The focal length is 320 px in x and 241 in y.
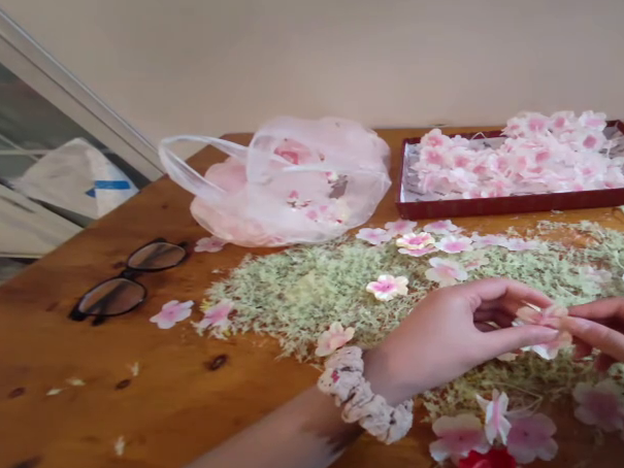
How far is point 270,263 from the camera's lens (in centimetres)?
40.9

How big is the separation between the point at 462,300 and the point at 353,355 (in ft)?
0.242

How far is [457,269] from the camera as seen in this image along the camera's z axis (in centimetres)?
28.8

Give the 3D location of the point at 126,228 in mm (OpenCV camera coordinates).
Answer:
(-240, -5, 590)

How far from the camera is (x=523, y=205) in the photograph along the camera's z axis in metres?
0.326

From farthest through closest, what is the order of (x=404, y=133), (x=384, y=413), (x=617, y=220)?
(x=404, y=133) → (x=617, y=220) → (x=384, y=413)

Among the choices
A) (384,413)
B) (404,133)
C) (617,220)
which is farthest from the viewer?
(404,133)

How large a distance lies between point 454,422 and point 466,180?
33.5cm

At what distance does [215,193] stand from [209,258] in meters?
0.123

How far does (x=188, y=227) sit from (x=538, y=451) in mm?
515

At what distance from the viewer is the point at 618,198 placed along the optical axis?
27.7 centimetres

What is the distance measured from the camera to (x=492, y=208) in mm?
343

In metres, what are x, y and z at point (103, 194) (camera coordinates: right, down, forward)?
(-0.516, -0.132, 1.164)

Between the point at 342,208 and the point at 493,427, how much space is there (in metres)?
0.342

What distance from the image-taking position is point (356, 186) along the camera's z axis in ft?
1.544

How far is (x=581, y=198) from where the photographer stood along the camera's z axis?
0.965ft

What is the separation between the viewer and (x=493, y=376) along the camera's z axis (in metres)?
0.207

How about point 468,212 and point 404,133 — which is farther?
point 404,133

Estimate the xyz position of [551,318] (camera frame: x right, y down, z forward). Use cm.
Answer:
(14.4, 7.0, 16.4)

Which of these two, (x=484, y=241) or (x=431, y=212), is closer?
(x=484, y=241)

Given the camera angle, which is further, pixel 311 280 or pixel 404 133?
pixel 404 133

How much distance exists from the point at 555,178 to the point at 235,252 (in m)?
0.412

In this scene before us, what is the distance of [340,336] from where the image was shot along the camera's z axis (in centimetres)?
29.5
